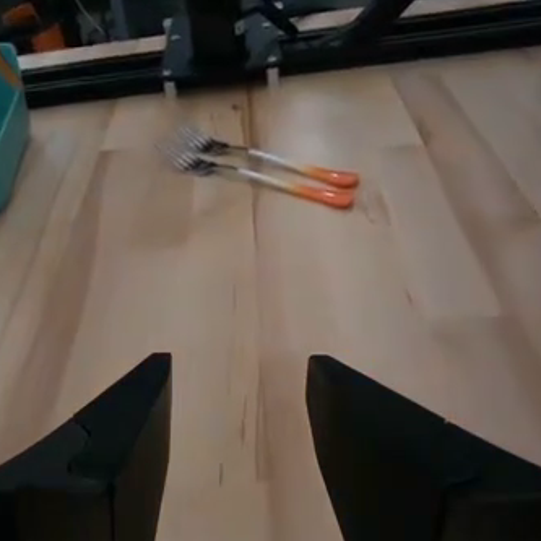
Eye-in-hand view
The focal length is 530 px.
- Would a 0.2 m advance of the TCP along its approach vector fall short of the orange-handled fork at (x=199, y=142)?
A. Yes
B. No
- A
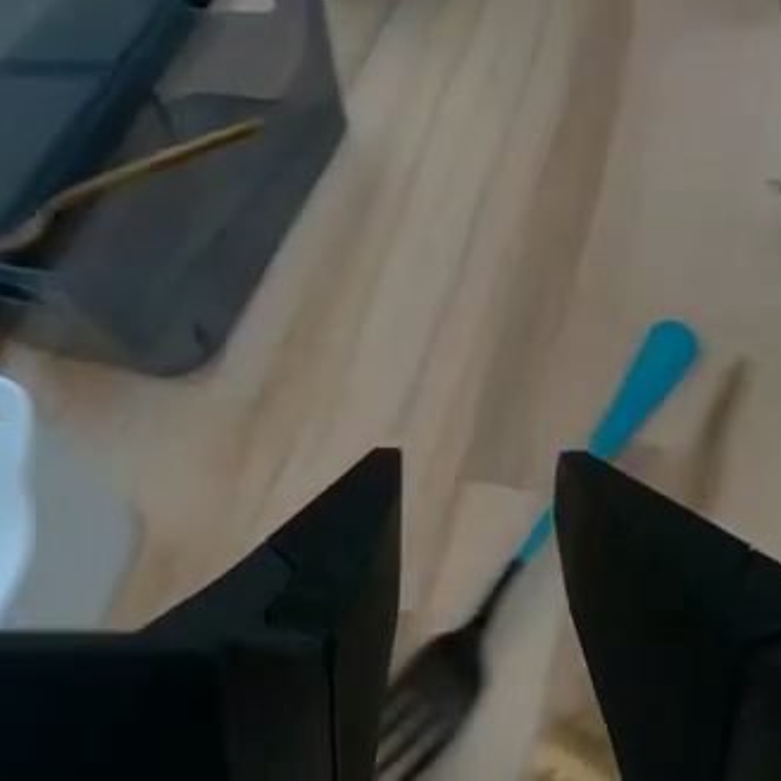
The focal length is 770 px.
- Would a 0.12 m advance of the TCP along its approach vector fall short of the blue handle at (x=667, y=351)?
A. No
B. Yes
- B
